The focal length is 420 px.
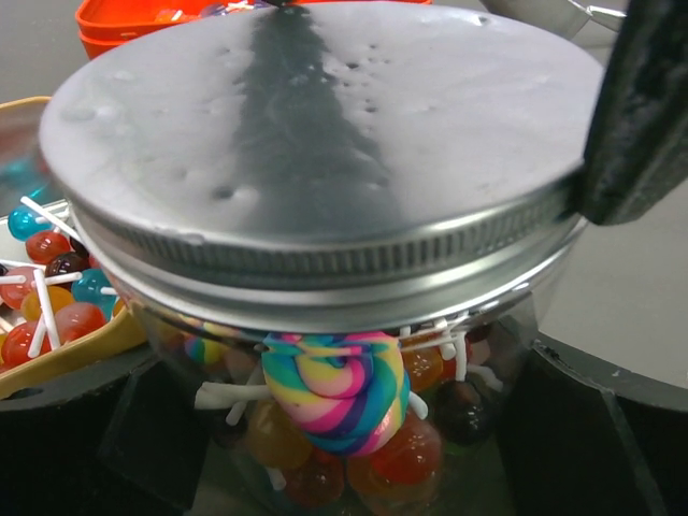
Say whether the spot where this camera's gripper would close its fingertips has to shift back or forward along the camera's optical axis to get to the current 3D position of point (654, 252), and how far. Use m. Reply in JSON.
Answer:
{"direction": "forward", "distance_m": 0.028}

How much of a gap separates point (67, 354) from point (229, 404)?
45 millimetres

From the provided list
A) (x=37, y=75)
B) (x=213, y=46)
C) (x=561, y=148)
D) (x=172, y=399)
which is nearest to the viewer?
(x=561, y=148)

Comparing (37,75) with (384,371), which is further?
(37,75)

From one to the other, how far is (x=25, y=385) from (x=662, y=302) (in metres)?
0.204

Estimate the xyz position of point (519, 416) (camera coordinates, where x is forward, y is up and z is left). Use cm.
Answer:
(10.8, -4.1, -4.4)

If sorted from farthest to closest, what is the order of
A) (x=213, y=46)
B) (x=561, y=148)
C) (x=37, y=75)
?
(x=37, y=75) → (x=213, y=46) → (x=561, y=148)

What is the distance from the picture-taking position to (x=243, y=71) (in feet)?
0.230

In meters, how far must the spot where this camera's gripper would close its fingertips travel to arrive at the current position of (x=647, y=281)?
0.121

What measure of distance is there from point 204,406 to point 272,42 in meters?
0.070

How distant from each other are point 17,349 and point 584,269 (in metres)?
0.204

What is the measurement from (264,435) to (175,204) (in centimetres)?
5.0

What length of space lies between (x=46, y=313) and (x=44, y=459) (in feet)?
0.289

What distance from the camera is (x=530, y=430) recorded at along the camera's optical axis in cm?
10.1

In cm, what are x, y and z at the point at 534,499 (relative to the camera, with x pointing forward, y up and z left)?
(9.9, -5.7, -4.4)

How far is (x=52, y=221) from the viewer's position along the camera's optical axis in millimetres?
160

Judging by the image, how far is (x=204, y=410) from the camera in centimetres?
8.0

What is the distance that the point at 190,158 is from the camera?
0.176 ft

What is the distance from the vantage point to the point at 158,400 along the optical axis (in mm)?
94

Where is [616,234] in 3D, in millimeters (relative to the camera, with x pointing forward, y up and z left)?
(184, 11, -118)

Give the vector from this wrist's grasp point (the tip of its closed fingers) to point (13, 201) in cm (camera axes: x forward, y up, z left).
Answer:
(2.5, 4.3, 14.2)

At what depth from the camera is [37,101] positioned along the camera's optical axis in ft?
0.505

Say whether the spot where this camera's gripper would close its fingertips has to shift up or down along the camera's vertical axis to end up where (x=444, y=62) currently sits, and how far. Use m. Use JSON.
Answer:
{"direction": "up", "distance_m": 0.052}

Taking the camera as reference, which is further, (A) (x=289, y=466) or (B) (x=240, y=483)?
(B) (x=240, y=483)

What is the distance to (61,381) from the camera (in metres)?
0.080

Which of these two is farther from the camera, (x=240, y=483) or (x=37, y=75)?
(x=37, y=75)

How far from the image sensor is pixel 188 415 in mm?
110
